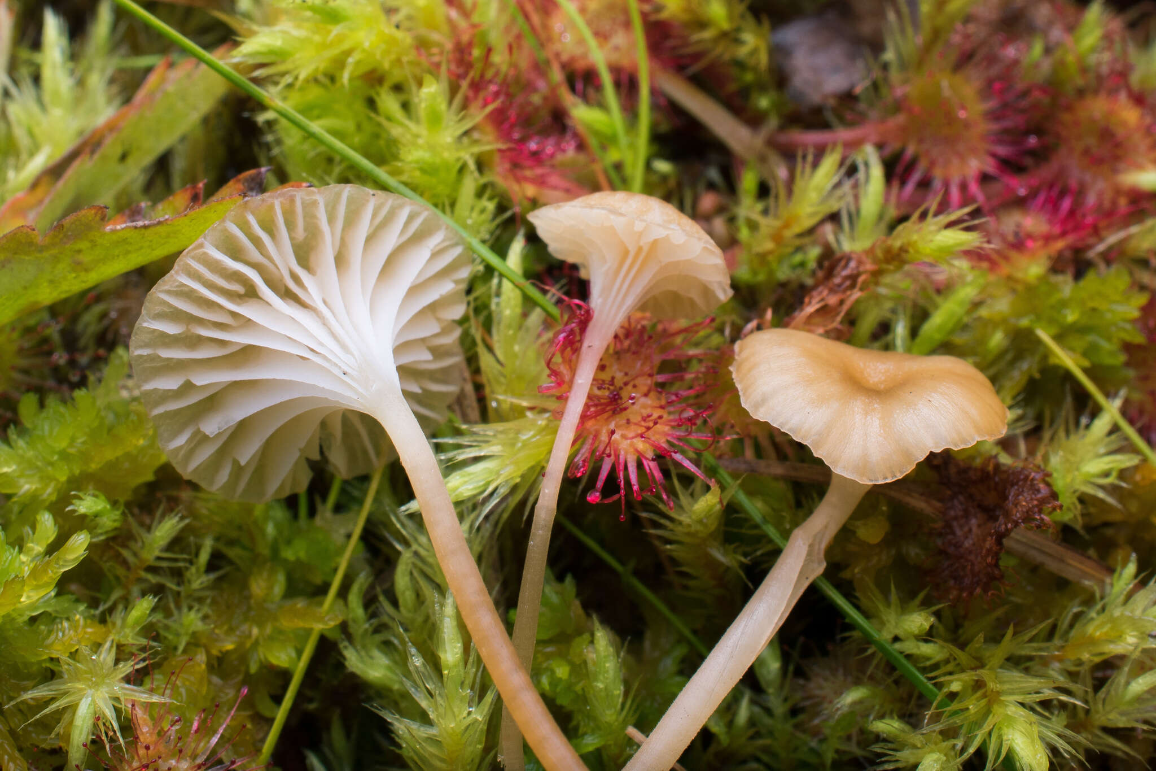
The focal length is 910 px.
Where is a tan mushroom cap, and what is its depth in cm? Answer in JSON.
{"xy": [865, 401], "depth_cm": 5.6}
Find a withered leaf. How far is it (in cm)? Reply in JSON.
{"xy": [984, 520], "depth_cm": 6.2}
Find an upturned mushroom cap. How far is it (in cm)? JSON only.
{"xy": [300, 335], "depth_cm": 5.7}
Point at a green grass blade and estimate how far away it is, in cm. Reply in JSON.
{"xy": [830, 591], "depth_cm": 6.2}
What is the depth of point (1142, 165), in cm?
8.2
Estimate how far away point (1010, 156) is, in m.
0.08
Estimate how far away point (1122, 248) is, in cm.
8.0
